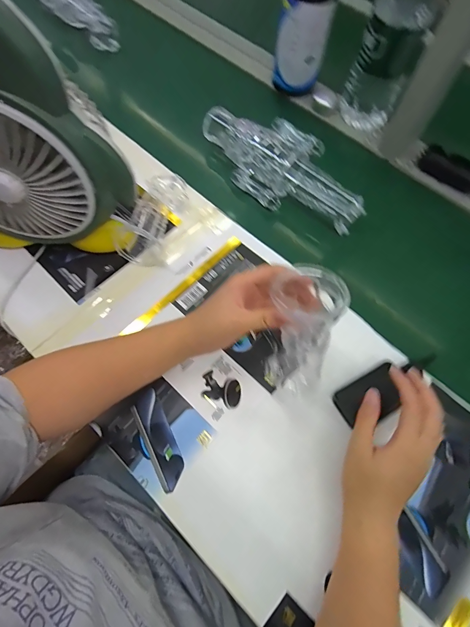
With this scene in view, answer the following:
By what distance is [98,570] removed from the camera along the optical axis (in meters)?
0.271

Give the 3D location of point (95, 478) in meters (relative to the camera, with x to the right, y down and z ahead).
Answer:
(-0.205, 0.243, 0.486)

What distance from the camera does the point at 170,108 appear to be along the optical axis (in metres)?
1.201

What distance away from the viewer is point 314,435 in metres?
0.392

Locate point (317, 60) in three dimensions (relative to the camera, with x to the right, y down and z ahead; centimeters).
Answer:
(14.8, -45.5, 59.6)

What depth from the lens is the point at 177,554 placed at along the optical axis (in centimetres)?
43.0

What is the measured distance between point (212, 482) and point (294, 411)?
125 millimetres

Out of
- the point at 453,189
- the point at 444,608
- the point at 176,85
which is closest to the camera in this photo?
the point at 444,608

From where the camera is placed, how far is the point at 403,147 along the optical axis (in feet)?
1.881

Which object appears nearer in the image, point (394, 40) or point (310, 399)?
point (310, 399)

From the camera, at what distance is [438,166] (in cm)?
57.1

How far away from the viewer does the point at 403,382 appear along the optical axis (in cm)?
32.0

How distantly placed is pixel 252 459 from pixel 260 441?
0.89 inches

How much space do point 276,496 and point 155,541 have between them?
18.5 centimetres

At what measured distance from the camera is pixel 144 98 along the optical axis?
46.09 inches

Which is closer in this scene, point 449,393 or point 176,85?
point 449,393

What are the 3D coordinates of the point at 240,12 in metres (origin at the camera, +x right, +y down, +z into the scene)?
(0.028, -1.583, 1.736)

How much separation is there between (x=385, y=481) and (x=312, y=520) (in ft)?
0.352

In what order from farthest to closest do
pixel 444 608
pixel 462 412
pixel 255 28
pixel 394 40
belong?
pixel 255 28 → pixel 394 40 → pixel 462 412 → pixel 444 608

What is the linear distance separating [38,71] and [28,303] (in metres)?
0.270

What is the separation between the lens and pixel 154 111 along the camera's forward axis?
1.206 metres

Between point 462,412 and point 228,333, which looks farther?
point 462,412

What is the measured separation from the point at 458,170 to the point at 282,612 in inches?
26.93
